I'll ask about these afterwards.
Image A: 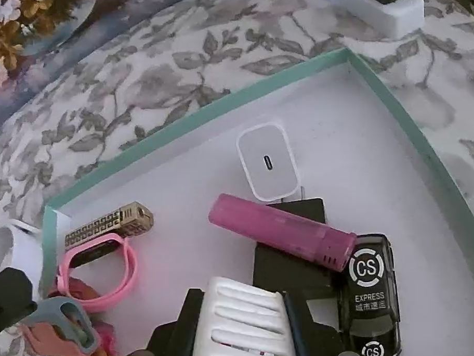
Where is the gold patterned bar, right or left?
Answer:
left
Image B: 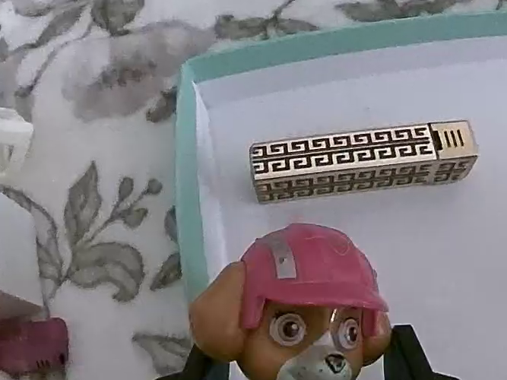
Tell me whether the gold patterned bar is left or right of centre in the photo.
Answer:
right
